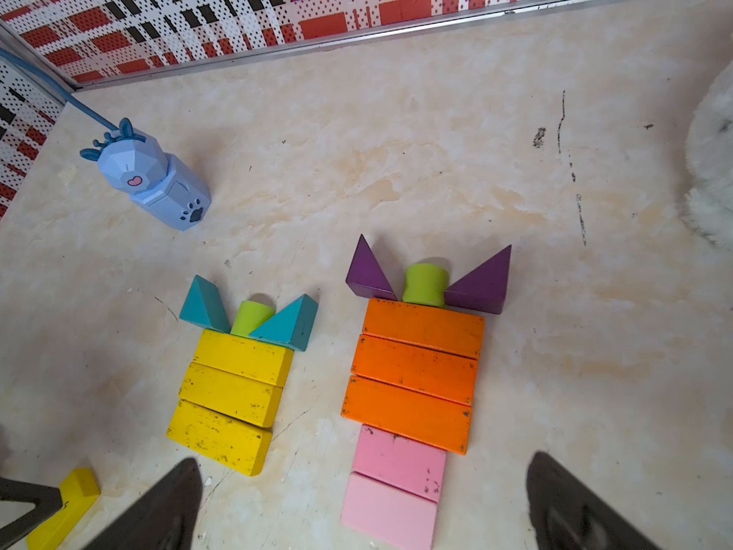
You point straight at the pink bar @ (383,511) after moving 0.6 inches right and 5.0 inches down.
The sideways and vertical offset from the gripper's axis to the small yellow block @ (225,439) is 4.2 inches left and 5.0 inches down.
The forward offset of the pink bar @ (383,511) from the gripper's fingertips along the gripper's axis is 2.8 inches.
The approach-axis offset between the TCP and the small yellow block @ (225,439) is 4.9 inches.
